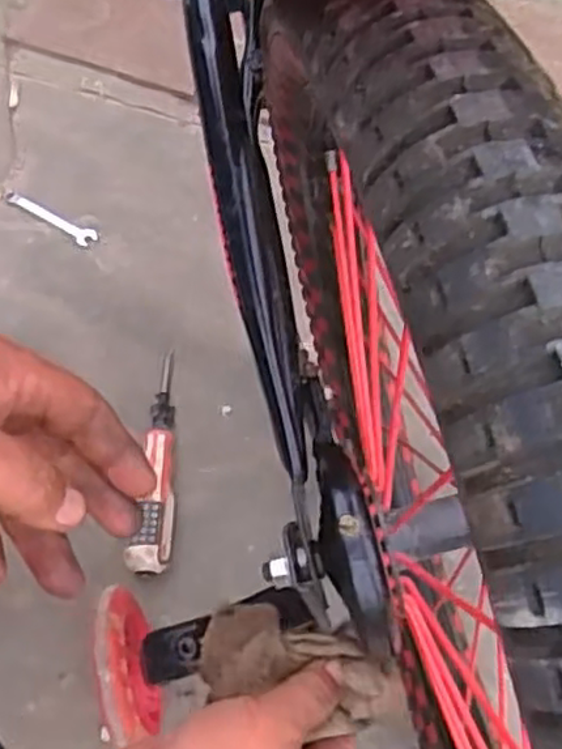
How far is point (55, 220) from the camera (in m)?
0.764
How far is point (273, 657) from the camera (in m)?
0.385
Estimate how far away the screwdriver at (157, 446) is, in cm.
64.4
